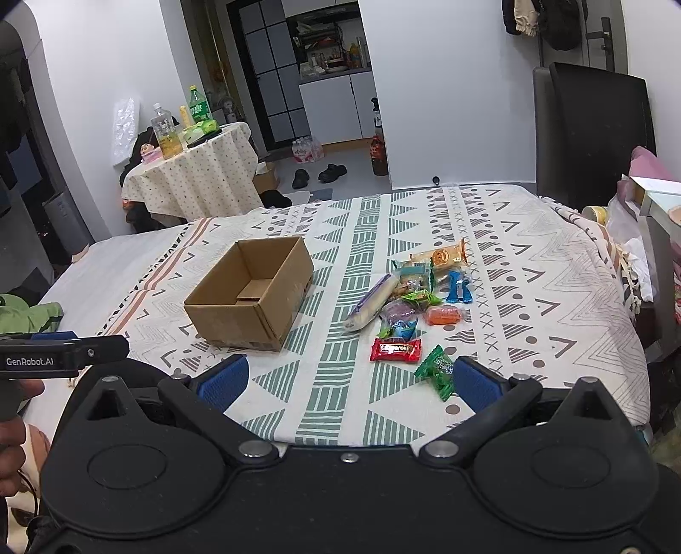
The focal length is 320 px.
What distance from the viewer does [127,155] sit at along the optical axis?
4.975 ft

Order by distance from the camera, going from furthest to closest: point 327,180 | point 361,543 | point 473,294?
point 327,180 → point 473,294 → point 361,543

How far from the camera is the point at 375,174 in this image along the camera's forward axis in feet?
7.211

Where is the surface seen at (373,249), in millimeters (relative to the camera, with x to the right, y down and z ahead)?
(53, -64, 678)

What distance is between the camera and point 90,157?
1321 mm

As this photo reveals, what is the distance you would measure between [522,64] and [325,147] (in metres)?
2.036

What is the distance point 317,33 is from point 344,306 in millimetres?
3192

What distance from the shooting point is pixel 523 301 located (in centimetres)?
45.8

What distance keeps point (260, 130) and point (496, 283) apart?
355.4 centimetres

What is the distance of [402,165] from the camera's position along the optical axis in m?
1.725

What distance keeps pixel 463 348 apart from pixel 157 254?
0.963 meters

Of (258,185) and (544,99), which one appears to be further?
(258,185)

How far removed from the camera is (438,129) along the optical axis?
1549mm

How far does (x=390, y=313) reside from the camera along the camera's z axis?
1.592 ft

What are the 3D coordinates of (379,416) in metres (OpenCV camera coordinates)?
(0.037, 0.170, 0.369)

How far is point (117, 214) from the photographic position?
158.0 centimetres

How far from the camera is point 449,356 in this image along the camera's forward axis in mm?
414

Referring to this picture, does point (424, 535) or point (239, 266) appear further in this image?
point (239, 266)

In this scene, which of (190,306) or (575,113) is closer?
(190,306)

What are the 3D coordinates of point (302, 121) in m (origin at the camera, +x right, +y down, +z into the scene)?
(-0.524, -1.774, 3.222)

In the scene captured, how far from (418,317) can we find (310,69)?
9.596 feet

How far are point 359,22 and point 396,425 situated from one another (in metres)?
3.424

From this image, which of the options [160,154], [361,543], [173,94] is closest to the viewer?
[361,543]
